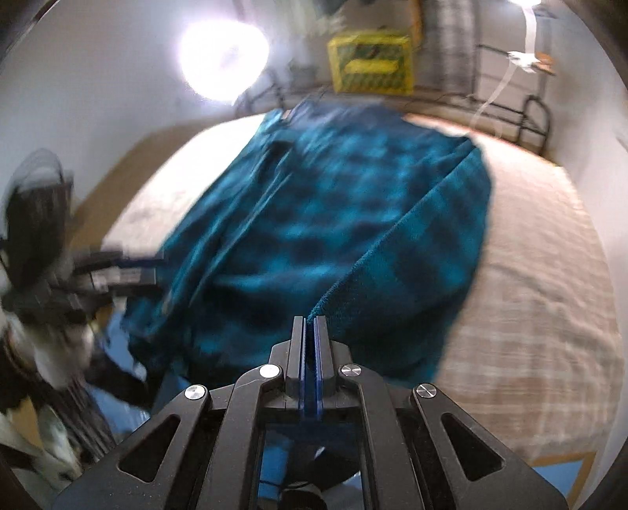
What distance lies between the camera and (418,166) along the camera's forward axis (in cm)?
32.8

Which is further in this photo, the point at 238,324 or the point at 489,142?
the point at 489,142

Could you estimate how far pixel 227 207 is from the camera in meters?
0.347

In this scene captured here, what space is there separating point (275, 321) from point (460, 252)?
0.714ft

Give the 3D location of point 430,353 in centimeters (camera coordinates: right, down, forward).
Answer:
(11.9, 9.1, 20.1)

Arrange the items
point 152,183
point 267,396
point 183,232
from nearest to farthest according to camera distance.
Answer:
point 267,396 → point 183,232 → point 152,183

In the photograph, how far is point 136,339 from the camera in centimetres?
23.5

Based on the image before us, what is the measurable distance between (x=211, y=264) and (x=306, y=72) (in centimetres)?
110.9

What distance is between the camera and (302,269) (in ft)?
0.904

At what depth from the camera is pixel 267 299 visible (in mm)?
251

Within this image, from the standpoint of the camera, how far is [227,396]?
0.067 meters

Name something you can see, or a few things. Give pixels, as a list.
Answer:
- pale beige woven sheet (550, 314)

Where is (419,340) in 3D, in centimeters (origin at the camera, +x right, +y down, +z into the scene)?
(10.6, 7.8, 20.5)

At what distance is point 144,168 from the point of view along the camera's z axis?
4.991 feet

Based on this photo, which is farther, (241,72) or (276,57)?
(276,57)

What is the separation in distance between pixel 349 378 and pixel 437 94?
1.171 metres

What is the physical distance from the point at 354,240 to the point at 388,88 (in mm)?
915

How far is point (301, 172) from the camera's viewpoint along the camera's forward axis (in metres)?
0.379
